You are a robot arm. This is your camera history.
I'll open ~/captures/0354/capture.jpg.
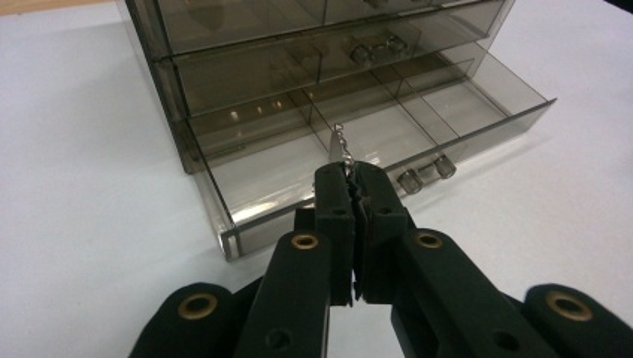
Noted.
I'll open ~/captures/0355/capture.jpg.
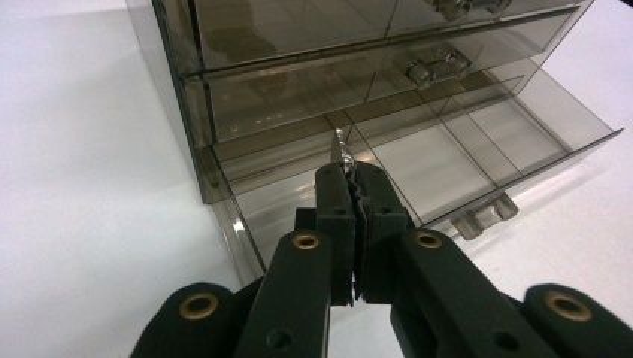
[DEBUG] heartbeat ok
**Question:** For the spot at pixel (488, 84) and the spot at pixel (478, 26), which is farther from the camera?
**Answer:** The spot at pixel (488, 84), I'd say.

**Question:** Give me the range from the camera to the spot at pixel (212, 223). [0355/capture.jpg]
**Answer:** I'd say 14.9cm.

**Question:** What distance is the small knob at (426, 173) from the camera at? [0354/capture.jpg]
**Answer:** I'd estimate 17.9cm.

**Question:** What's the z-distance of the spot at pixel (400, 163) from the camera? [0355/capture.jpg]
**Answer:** Its depth is about 18.6cm.

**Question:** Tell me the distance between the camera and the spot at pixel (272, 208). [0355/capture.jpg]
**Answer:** Looks like 15.8cm.

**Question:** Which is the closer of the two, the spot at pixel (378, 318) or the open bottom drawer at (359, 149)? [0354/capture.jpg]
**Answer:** The spot at pixel (378, 318), I think.

